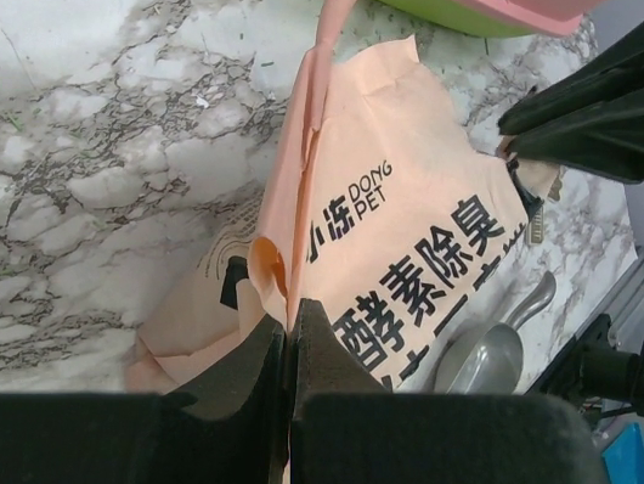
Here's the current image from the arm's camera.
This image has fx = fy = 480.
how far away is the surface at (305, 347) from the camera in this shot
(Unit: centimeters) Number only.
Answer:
10
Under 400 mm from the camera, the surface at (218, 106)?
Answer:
yep
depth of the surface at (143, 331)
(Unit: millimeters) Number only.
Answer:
280
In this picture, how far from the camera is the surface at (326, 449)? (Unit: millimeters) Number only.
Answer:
31
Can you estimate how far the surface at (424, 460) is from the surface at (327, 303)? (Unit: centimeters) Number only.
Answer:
12
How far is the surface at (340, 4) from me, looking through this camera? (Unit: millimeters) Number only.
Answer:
194
